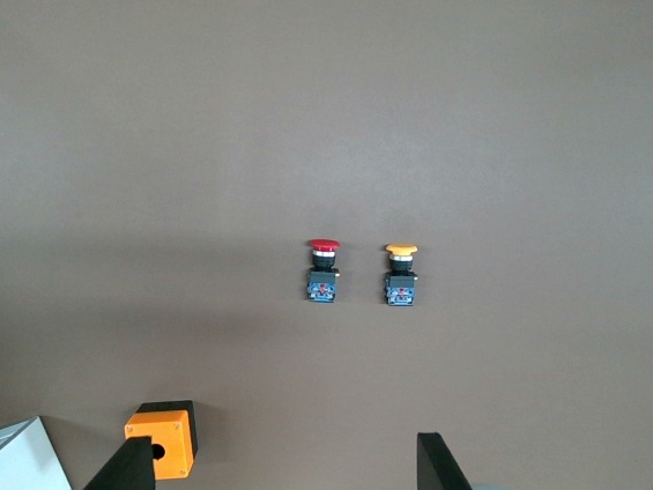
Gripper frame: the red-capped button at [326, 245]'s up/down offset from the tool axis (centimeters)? 5.5 cm up
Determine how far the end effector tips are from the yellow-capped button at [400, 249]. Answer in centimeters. about 42.7 cm
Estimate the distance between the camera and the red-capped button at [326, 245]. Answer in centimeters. about 55.6 cm
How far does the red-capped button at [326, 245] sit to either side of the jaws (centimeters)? 2.9 cm right
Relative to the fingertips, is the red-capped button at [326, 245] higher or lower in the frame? higher
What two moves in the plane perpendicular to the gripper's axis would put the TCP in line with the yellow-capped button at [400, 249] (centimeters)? 12.2 cm right; 5.1 cm up
